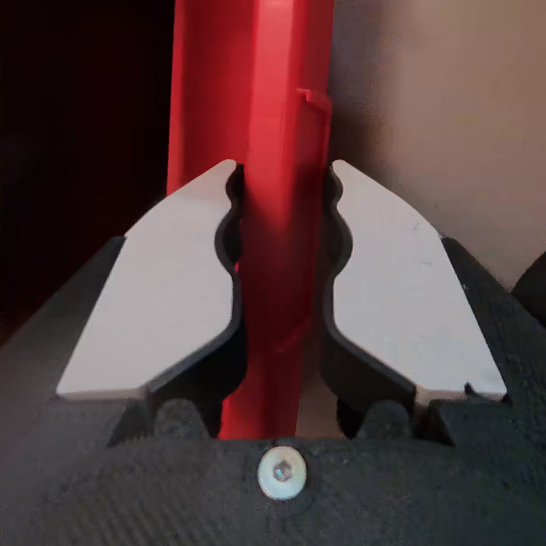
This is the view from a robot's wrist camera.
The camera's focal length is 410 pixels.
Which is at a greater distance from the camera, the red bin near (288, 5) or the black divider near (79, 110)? black divider
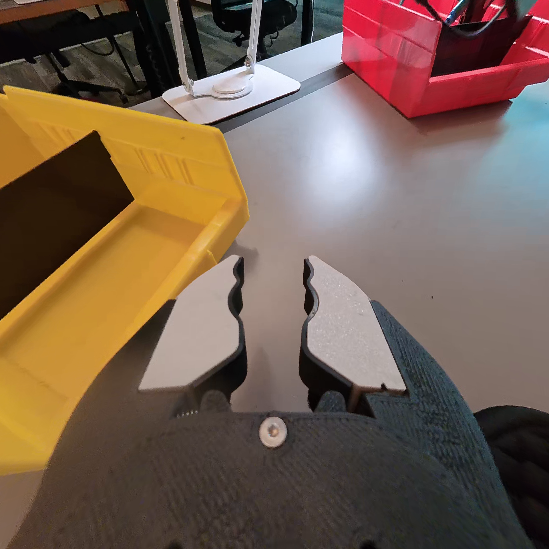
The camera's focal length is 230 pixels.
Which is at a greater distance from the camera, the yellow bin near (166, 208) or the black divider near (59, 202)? yellow bin
